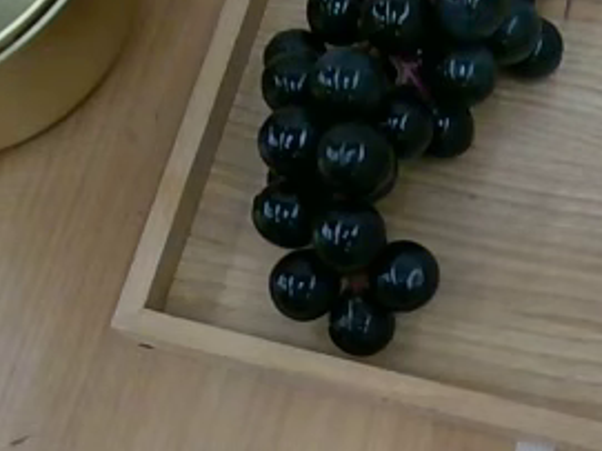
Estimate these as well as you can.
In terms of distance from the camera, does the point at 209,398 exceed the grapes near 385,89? Yep.
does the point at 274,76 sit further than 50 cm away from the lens Nope.
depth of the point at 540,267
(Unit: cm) ~26.7 cm.
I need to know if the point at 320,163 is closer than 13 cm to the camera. Nope.
